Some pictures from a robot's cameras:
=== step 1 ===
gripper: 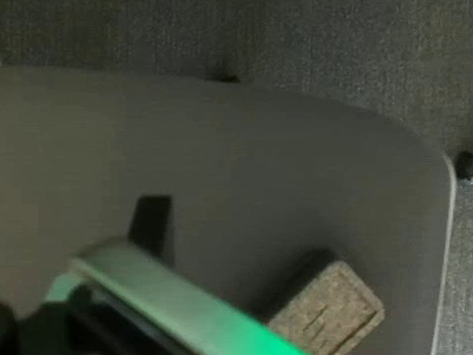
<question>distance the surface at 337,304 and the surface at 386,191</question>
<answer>7.7 cm</answer>
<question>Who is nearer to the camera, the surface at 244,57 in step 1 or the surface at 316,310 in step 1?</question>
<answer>the surface at 316,310 in step 1</answer>
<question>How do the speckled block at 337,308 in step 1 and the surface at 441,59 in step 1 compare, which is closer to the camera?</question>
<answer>the speckled block at 337,308 in step 1</answer>
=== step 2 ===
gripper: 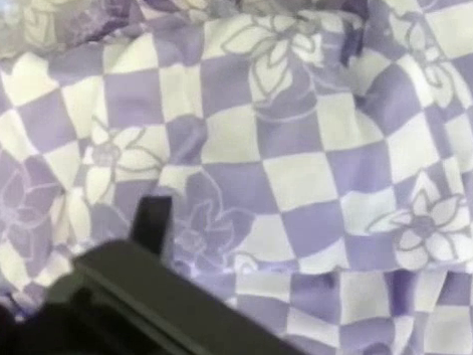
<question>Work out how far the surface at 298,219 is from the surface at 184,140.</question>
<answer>3.5 cm</answer>
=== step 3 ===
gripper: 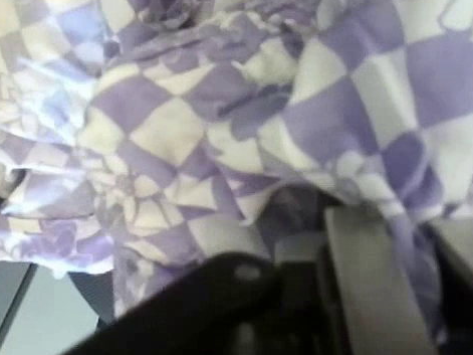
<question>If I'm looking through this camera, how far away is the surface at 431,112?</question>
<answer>13.7 cm</answer>
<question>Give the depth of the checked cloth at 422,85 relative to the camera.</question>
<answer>13.7 cm</answer>
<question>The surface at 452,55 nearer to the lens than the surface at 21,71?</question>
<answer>yes</answer>
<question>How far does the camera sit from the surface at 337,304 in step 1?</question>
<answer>43.8 cm</answer>
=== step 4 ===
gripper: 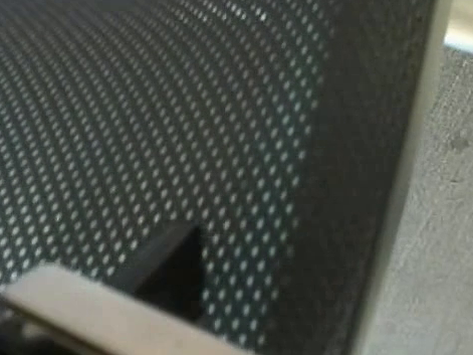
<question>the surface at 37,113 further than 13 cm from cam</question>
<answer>yes</answer>
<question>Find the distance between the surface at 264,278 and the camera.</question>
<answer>15.3 cm</answer>
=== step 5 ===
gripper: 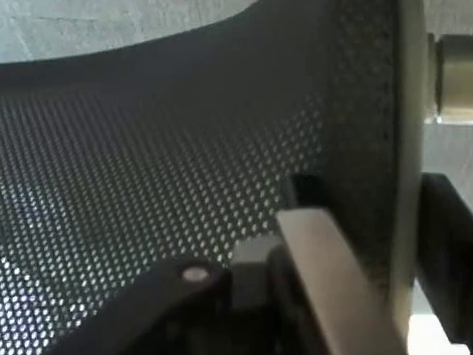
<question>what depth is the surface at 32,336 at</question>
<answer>22.8 cm</answer>
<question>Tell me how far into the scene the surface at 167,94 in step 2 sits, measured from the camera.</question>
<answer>18.9 cm</answer>
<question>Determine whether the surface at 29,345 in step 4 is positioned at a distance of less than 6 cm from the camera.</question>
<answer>no</answer>
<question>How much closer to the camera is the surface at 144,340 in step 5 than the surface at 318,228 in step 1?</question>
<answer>34.9 cm</answer>
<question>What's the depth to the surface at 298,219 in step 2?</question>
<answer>18.0 cm</answer>
